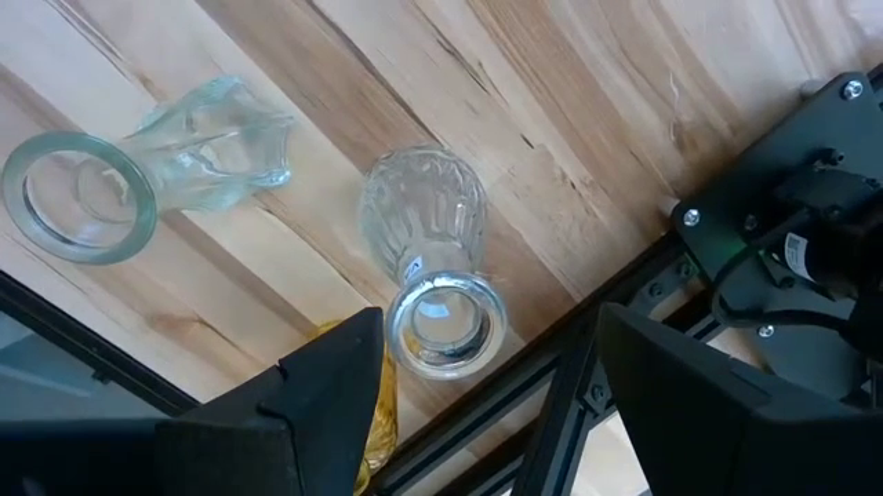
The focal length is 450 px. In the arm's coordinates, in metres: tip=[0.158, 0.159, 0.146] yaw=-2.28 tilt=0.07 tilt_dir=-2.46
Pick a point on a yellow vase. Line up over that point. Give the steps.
Yellow vase: at (384, 445)
Where the gripper would land: (485, 292)
Gap right in the picture ~ -0.038 m
Gap up in the picture ~ -0.113 m
Picture right, in the arm's axes = (cos(yaw), sin(yaw)) = (cos(-2.28), sin(-2.28)) = (-0.651, -0.759)
Picture up, in the arm's axes = (-sin(yaw), cos(yaw)) = (0.759, -0.651)
Move = gap right * picture right + gap up * picture up = -0.038 * (-0.651, -0.759) + (-0.113) * (0.759, -0.651) = (-0.061, 0.102) m
Goal = tip + move = (0.158, 0.159) + (-0.061, 0.102) = (0.097, 0.261) m
Length of the move = sqrt((-0.061)**2 + 0.102**2) = 0.119 m
Lined up before the move (within 0.02 m)? 0.119 >= 0.02, so no
